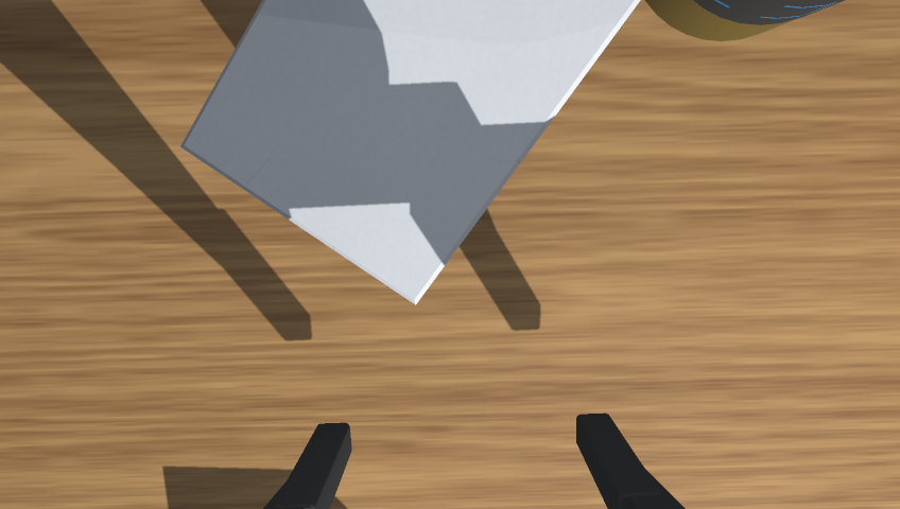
Need the left-right offset of the box seen at <395, 116> wrt the fingertips. Use mm. No need to be exact. Digits only. Positive means right.
Answer:
-11
How far should the end effector advance along its axis to be level with the surface at <769, 164> in mm? No need to be exact. Digits only.
Answer:
20
Camera frame question: should the TCP go up or down to point at the box seen at <395, 116>?
Answer:
up
Quick one: in the hand's frame, is the surface at <745, 508> up or down from the tool line, and how far in mm? No need to be exact. Digits only. Use signs: + is down.
Answer:
+45
is the surface at <703, 402> left of the jaws
Return a boolean.
Answer:
False
